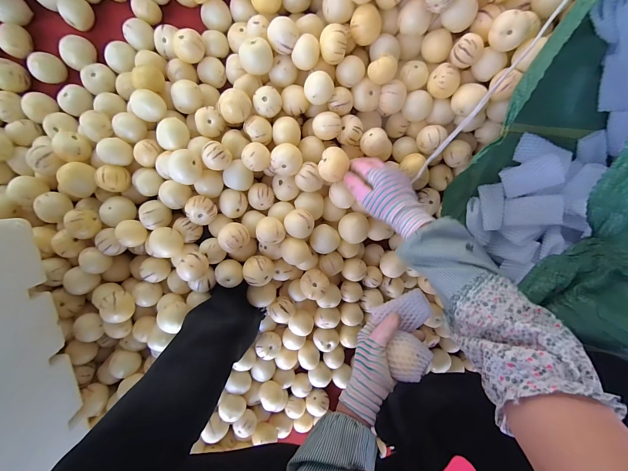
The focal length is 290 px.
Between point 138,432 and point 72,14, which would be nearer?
point 138,432

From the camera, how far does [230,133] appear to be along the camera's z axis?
49.5cm

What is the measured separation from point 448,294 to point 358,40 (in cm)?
42.6

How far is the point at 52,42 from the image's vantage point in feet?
1.72

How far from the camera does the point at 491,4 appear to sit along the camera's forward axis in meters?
0.45

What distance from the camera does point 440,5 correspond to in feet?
1.42

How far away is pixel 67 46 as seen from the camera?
1.674 ft

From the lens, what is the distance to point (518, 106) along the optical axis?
16.78 inches

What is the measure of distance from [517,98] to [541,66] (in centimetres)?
4.5

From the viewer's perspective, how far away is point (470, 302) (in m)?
0.33

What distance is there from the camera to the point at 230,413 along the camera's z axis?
1.905 ft

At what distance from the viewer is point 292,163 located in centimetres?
48.0

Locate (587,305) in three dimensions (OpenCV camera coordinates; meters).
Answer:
(0.387, 0.100, 0.414)

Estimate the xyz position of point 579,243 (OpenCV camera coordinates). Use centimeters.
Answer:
(42.2, 1.2, 46.3)

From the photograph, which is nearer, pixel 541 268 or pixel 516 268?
pixel 541 268

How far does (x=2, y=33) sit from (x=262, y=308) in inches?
25.80

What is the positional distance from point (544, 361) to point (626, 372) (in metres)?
0.27

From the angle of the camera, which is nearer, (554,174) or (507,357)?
(507,357)

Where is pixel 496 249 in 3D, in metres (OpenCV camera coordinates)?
(0.354, 0.028, 0.566)

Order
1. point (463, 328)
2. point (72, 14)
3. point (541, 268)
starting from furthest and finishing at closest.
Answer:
1. point (72, 14)
2. point (541, 268)
3. point (463, 328)

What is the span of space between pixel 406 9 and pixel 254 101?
0.921 feet

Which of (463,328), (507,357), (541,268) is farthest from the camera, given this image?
(541,268)

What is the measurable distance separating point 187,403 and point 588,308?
1.806ft
